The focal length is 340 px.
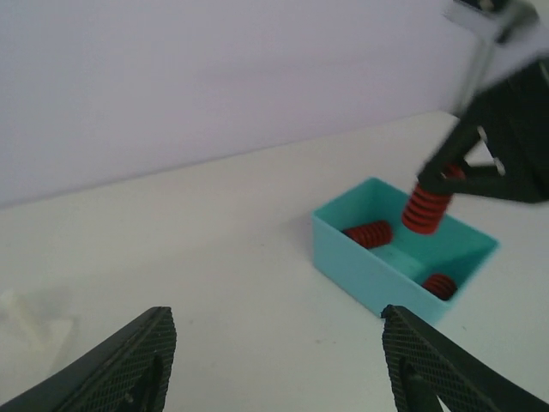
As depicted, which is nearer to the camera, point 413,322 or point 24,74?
point 413,322

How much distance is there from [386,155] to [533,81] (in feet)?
1.339

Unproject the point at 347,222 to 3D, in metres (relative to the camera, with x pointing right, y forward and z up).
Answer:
(0.082, 0.372, -0.014)

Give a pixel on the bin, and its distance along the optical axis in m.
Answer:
(377, 275), 0.281 m

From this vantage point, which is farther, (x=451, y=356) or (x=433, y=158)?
(x=433, y=158)

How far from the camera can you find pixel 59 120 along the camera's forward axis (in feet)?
1.320

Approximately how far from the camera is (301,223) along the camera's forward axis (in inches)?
16.32

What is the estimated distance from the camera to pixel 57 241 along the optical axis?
14.88 inches

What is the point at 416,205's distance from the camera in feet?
0.822

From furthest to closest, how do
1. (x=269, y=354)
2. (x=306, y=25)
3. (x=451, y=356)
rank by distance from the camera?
1. (x=306, y=25)
2. (x=269, y=354)
3. (x=451, y=356)

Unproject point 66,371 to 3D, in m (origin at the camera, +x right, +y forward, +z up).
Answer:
(-0.038, 0.061, -0.029)

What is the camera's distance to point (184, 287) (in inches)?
13.13

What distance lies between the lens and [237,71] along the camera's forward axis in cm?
46.9

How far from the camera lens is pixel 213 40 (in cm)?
43.3

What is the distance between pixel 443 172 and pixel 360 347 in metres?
0.164

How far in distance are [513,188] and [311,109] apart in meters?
0.426

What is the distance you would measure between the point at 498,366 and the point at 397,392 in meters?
0.265

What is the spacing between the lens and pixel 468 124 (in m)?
0.185

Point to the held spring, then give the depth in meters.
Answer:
(426, 209), 0.246 meters
